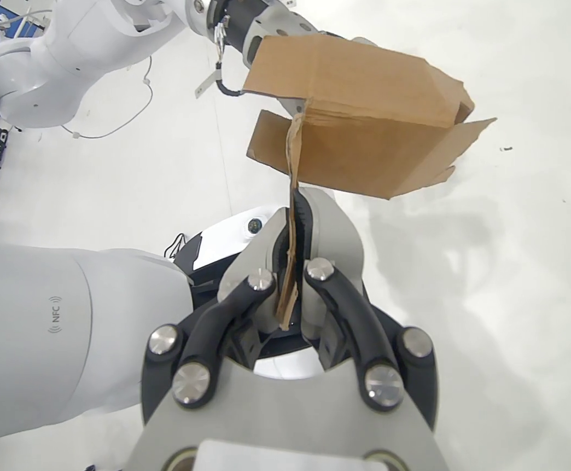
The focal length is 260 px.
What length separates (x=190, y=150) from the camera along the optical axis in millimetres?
1573

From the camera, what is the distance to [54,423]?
0.303 m

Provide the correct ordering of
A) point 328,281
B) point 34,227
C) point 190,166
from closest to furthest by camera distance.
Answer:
point 328,281 → point 190,166 → point 34,227

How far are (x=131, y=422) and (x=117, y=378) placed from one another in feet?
5.823

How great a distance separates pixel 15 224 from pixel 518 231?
14.169 ft

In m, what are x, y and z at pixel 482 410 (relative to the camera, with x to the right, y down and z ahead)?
(0.206, 0.183, 0.278)

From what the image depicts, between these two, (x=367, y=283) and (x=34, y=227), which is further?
(x=34, y=227)

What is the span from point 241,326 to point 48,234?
3.208m

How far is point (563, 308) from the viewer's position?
0.249 metres

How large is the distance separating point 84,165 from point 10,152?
2602 millimetres

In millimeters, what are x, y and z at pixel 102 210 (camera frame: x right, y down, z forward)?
(-1436, -196, 2026)

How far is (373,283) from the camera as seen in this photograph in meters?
0.345

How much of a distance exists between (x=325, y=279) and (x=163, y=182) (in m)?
1.811

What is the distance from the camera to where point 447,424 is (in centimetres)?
29.3

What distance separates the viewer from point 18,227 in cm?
283.1

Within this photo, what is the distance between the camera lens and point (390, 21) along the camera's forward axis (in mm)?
355

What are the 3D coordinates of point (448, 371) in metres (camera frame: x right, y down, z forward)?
(0.181, 0.149, 0.297)

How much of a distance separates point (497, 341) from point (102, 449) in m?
2.387

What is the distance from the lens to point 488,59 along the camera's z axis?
29.0 cm

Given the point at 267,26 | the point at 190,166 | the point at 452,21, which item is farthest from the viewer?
the point at 190,166

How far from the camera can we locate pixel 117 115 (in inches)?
83.55

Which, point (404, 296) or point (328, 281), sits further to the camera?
point (404, 296)
